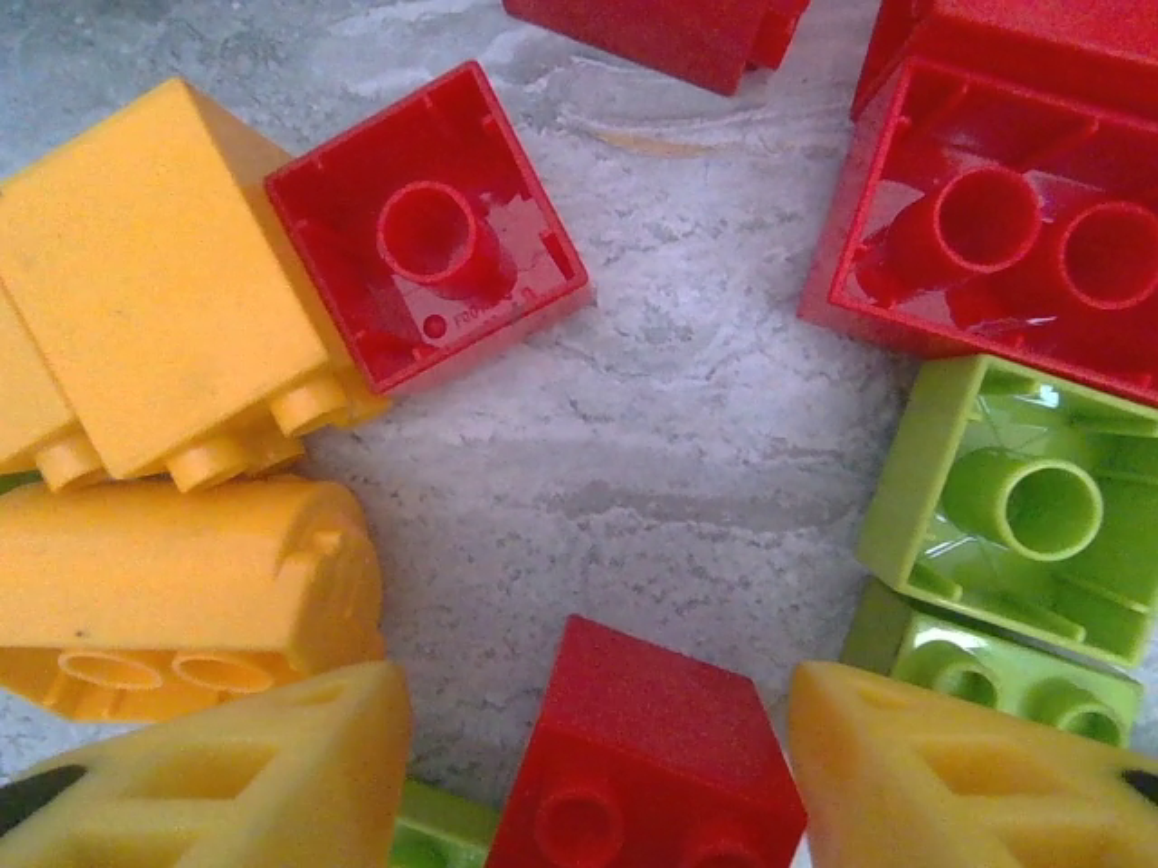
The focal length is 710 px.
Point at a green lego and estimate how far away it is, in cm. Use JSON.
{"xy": [1010, 516], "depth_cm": 9.8}
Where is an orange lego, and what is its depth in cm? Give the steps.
Position in the image: (158, 288)
Edge pixels: (78, 138), (213, 483)
Span in the image = sqrt((213 - 78)^2 + (483 - 138)^2) = 370 px
Physical span: about 4.4 cm
Distance = focal length * physical span / span in the image = 710 * 4.4 / 370 = 8.4 cm
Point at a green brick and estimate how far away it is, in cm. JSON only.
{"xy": [444, 830], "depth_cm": 11.0}
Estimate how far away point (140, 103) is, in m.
0.08
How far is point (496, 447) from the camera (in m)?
0.12
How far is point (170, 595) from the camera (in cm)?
8.4
